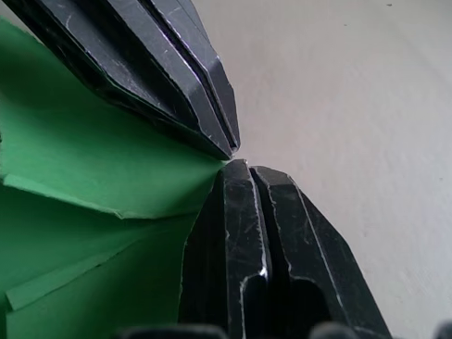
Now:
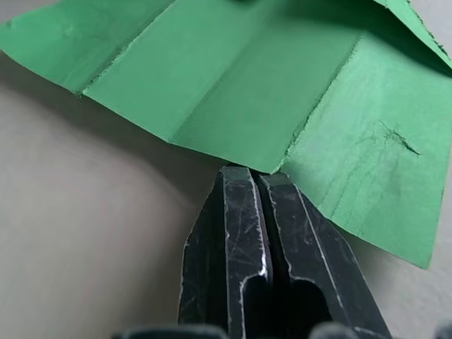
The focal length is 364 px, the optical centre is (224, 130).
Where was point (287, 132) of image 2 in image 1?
out of view
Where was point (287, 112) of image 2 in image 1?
out of view
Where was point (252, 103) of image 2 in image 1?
out of view
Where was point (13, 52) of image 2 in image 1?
out of view
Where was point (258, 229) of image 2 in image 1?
on the gripper
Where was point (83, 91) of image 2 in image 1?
out of view
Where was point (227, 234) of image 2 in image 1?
on the gripper
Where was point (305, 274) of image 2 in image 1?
on the gripper
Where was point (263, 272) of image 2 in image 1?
on the gripper
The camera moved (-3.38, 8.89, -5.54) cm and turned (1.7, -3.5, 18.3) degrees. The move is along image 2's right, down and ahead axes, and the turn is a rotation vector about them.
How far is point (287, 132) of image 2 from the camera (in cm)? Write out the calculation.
Same point in image 1: out of view, so can't triangulate
Estimated depth ≈ 10.2 cm
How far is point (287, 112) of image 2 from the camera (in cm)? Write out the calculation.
Same point in image 1: out of view, so can't triangulate
Estimated depth ≈ 10.6 cm
